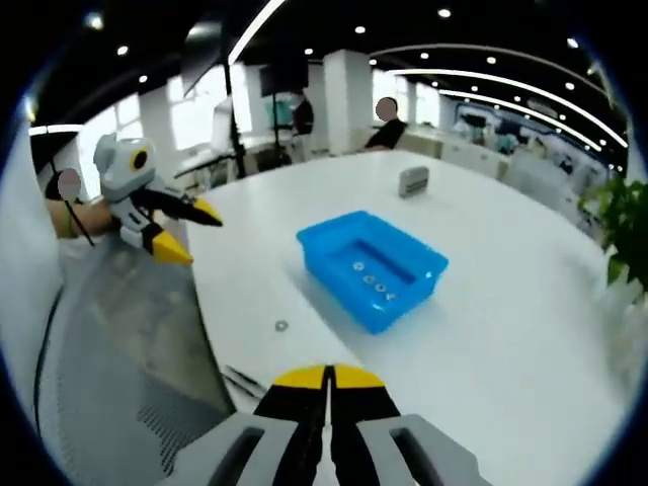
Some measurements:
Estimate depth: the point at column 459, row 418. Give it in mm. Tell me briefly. About 128 millimeters.
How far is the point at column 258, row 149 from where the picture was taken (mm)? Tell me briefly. 1895 millimeters or so.
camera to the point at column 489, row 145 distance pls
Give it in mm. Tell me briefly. Depth: 3382 millimeters.
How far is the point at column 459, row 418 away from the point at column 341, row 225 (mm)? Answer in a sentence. I get 297 millimeters.
